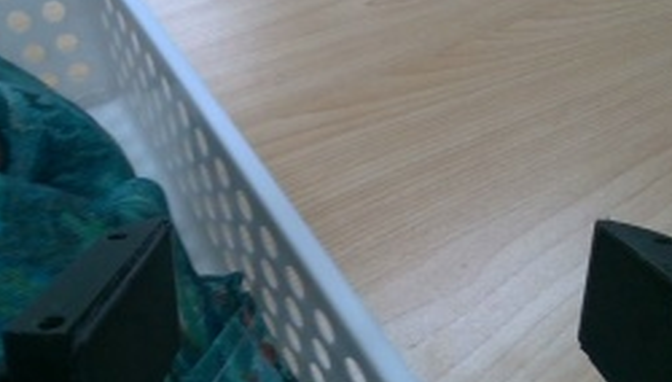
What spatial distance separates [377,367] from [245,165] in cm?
6.2

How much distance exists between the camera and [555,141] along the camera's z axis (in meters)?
0.264

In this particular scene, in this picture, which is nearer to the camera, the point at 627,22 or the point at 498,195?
the point at 498,195

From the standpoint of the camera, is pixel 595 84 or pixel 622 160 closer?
pixel 622 160

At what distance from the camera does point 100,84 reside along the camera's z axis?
0.267 metres

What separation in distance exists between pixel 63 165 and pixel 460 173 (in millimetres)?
156

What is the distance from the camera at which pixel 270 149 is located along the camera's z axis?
0.257 m

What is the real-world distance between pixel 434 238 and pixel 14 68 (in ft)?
0.534

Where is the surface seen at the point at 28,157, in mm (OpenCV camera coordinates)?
(-83, -9, 157)

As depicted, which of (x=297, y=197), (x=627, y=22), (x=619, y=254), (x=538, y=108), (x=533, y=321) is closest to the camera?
(x=619, y=254)

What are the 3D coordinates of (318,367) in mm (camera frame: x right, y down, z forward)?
(-5, 47, 153)

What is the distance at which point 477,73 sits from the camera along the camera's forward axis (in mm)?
292

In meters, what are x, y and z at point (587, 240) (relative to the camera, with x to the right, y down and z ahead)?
(0.099, 0.020, 0.230)

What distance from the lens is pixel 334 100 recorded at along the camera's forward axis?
278mm

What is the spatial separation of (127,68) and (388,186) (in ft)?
0.379

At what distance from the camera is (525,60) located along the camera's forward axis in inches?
11.81

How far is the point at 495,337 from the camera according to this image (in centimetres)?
20.3

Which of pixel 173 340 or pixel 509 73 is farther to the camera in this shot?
pixel 509 73

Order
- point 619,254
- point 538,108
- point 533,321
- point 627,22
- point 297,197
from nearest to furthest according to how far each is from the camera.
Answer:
point 619,254, point 533,321, point 297,197, point 538,108, point 627,22

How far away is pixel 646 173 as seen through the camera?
253 mm

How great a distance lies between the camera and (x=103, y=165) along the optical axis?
0.582 ft

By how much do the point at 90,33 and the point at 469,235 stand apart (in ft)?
0.590

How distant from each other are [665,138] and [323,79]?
0.160 metres
